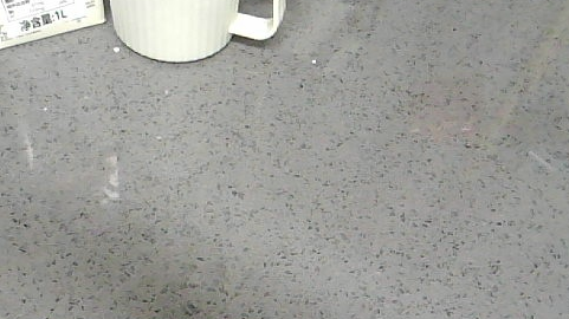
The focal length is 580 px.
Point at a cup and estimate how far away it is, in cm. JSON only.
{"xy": [174, 17], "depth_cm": 31.7}
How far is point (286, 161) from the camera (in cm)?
30.8
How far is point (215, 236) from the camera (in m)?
0.28
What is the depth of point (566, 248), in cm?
28.9
